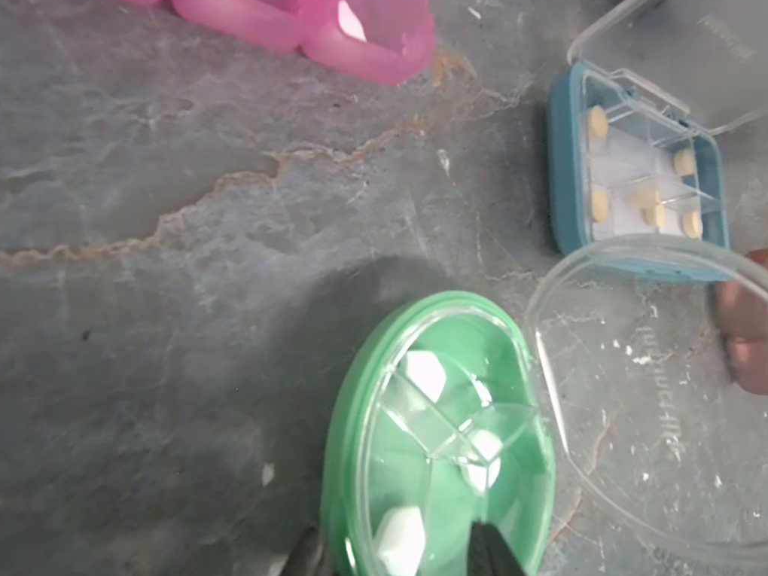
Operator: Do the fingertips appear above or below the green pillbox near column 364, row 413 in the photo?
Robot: below
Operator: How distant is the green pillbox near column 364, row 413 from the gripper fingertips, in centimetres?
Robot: 2.3
